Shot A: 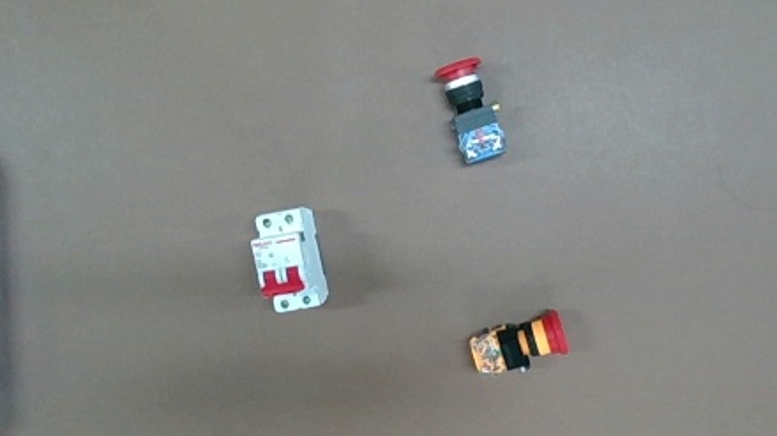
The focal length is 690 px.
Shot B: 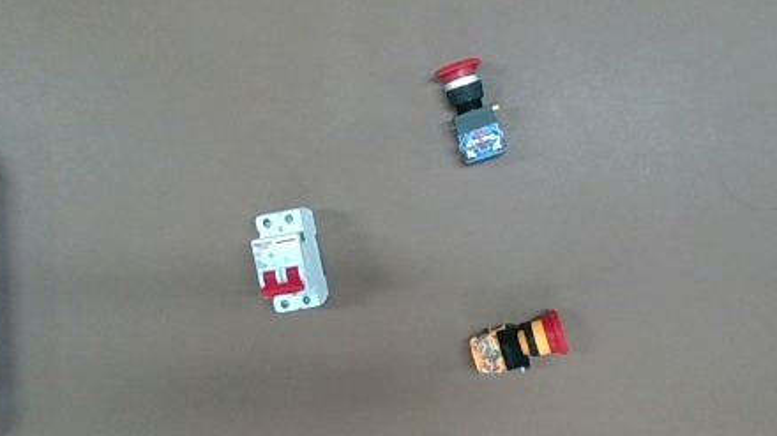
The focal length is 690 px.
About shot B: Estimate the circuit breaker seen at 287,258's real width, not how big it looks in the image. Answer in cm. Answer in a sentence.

The width of the circuit breaker seen at 287,258 is 5.4 cm.

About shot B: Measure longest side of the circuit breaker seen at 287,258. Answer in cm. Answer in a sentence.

The object referred to as the circuit breaker seen at 287,258 is roughly 7.6 cm long.

